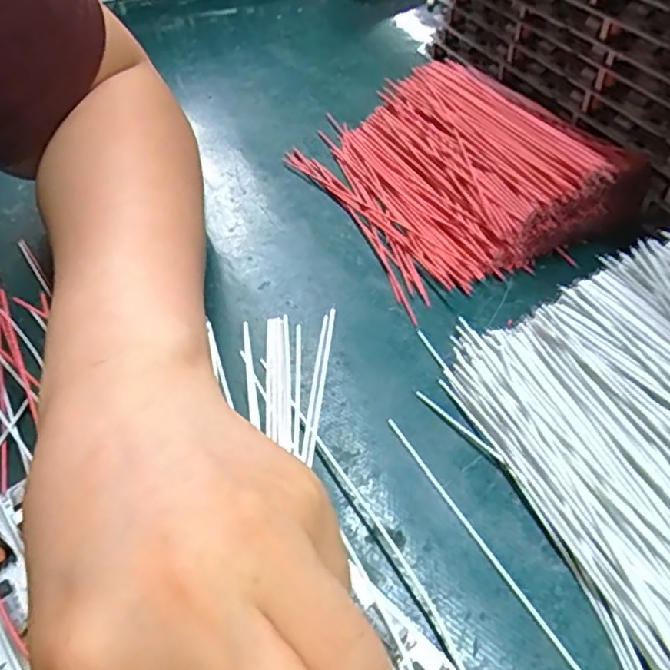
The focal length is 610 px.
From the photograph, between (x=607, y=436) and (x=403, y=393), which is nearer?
(x=607, y=436)

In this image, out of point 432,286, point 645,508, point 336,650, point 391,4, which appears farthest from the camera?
point 391,4

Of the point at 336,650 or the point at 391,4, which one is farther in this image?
the point at 391,4

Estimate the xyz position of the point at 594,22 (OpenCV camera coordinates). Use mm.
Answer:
(129, -156, 306)

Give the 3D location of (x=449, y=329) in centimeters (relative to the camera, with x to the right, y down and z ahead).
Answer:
(4.9, -0.3, 26.5)

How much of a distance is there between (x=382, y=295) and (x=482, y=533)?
119mm

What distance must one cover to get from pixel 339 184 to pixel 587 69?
14.5 cm

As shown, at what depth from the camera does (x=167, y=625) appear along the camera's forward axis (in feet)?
0.352

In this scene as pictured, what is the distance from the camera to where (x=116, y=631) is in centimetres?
10.5

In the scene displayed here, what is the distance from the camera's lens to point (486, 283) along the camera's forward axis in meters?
0.289

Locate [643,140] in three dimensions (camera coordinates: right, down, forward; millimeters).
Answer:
(155, -98, 309)

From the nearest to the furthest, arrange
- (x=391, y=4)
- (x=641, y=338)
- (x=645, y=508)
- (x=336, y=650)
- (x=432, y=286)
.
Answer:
(x=336, y=650)
(x=645, y=508)
(x=641, y=338)
(x=432, y=286)
(x=391, y=4)

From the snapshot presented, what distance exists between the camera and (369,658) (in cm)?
12.3

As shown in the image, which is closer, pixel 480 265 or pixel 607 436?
pixel 607 436

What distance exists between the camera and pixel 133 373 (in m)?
0.169

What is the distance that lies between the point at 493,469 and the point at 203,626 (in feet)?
0.449

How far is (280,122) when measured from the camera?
0.408 metres

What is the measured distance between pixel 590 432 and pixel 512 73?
0.252 meters

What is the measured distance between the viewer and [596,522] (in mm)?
198

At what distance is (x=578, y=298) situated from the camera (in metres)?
0.252

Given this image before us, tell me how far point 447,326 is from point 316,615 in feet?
0.548

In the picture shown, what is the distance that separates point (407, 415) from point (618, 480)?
75 millimetres

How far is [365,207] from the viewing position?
1.087 ft
